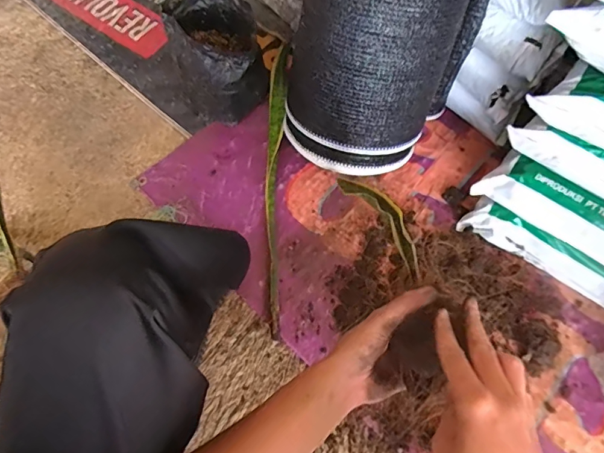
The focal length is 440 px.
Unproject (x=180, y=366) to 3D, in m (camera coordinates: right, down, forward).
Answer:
(-0.103, 0.116, 0.374)

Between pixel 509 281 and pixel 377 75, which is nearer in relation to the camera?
pixel 377 75

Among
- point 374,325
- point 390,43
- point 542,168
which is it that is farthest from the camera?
point 542,168

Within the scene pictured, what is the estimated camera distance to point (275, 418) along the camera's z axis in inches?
14.98

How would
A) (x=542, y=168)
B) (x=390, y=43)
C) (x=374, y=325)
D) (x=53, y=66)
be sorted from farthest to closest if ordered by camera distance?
(x=53, y=66)
(x=542, y=168)
(x=390, y=43)
(x=374, y=325)

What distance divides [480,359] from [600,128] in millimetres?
480

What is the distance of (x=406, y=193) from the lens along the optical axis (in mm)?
869

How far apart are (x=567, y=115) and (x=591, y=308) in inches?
13.54

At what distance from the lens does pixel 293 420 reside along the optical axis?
1.248 feet

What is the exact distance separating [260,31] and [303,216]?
0.48 meters

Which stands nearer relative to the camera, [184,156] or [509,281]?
[509,281]

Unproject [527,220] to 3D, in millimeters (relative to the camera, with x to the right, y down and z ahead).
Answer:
(380, -15, 770)

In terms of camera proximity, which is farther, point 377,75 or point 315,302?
point 315,302

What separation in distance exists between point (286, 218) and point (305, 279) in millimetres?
122

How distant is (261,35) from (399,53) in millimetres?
485

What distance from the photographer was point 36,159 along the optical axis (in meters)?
0.87

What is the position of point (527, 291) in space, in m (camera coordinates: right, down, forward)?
(0.385, 0.108, 0.791)

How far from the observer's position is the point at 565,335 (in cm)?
77.5

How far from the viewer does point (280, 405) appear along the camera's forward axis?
0.38 m

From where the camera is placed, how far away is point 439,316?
14.15 inches

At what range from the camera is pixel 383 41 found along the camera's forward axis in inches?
24.23

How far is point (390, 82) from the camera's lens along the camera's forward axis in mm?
662

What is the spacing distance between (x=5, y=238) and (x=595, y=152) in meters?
0.99
